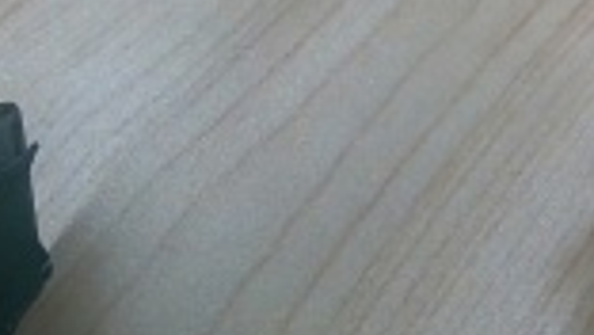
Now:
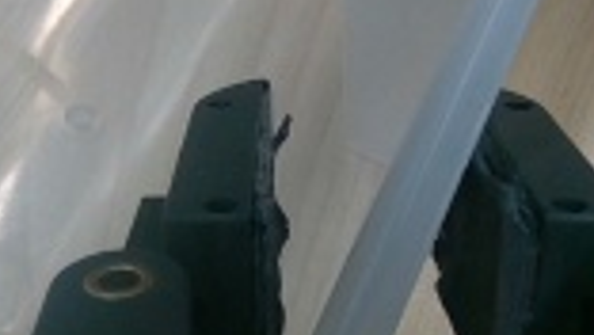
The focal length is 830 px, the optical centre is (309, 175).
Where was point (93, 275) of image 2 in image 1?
on the gripper
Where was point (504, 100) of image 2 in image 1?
on the gripper
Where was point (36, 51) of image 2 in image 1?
out of view
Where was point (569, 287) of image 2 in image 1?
on the gripper
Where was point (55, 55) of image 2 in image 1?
out of view
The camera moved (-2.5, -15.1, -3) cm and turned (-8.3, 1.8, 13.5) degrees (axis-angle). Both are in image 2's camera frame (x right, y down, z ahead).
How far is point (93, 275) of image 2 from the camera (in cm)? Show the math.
Same point in image 1: it moves with the camera, so can't triangulate
Estimated depth ≈ 7.9 cm
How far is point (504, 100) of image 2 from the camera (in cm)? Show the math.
Same point in image 1: it moves with the camera, so can't triangulate
Estimated depth ≈ 10.4 cm
